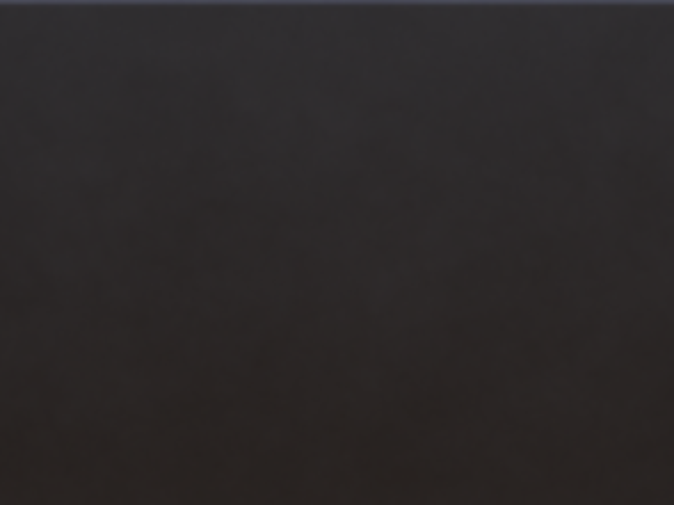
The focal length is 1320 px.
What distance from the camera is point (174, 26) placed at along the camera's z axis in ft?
1.668

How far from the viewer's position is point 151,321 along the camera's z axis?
1.911 ft

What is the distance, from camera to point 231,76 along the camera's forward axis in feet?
1.696

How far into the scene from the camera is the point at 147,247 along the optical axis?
22.15 inches
